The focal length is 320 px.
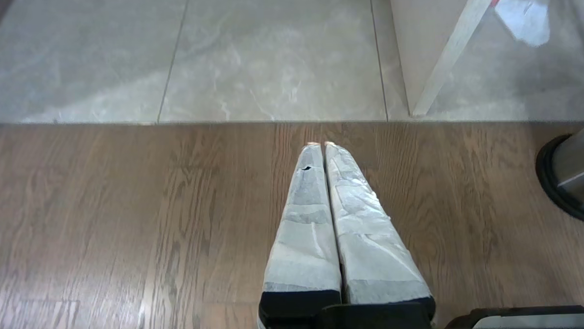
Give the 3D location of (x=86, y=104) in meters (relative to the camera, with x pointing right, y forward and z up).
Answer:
(-0.571, 0.889, 0.166)

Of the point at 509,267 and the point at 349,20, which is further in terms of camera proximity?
the point at 349,20

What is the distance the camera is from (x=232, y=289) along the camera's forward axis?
66.1 centimetres

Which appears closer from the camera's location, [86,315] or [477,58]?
[86,315]

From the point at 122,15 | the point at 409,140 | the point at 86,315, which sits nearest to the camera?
the point at 86,315

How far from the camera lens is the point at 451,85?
88.5 centimetres

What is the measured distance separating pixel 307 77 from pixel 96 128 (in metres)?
0.587

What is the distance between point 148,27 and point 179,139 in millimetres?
453

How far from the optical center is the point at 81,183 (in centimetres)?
78.2

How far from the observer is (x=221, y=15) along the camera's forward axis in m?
1.040

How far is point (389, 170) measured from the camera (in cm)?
77.5

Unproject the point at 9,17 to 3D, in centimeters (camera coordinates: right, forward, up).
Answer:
(-93.0, 106.3, 48.2)

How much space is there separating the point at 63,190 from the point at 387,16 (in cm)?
104.2

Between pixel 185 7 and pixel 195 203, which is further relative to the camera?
pixel 185 7

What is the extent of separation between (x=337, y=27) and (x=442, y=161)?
1.731 feet

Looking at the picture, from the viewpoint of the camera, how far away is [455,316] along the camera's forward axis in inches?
24.68

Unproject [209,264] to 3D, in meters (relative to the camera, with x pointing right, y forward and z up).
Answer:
(-0.179, 0.685, -0.216)

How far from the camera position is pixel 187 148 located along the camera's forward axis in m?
0.817

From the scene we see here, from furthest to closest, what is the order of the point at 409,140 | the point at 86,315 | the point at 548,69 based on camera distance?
the point at 548,69 > the point at 409,140 > the point at 86,315

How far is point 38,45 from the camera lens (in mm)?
1001

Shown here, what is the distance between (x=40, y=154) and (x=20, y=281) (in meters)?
0.315

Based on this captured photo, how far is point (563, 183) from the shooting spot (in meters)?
0.710

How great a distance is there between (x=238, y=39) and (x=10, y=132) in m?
0.672
